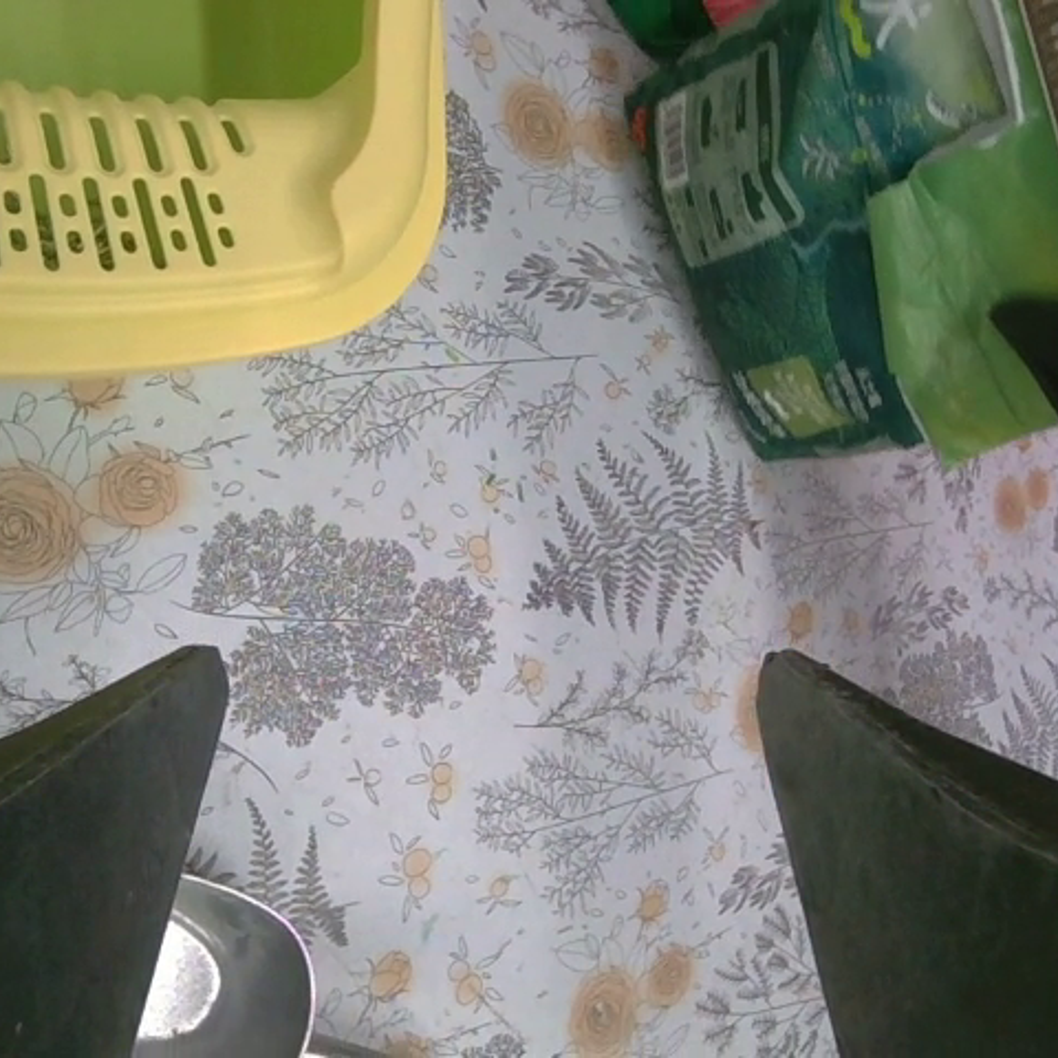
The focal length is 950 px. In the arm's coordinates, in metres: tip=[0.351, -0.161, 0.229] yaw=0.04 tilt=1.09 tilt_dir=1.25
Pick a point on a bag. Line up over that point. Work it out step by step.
Bag: pixel (807, 100)
Going straight down, the gripper lands at: (143, 647)
Error right in the picture ~ 0.217 m
Error up in the picture ~ 0.218 m
Picture right, in the arm's axes = (cos(yaw), sin(yaw)) = (cos(0.04), sin(0.04)) = (0.999, 0.040)
Picture up, in the arm's axes = (-sin(yaw), cos(yaw)) = (-0.040, 0.999)
Move = error right * picture right + error up * picture up = 0.217 * (0.999, 0.040) + 0.218 * (-0.040, 0.999) = (0.208, 0.226) m
Target = tip + move = (0.351, -0.161) + (0.208, 0.226) = (0.559, 0.065) m
Distance to move = sqrt(0.208**2 + 0.226**2) = 0.307 m
Lined up to begin with (within 0.02 m)? 0.307 >= 0.02, so no
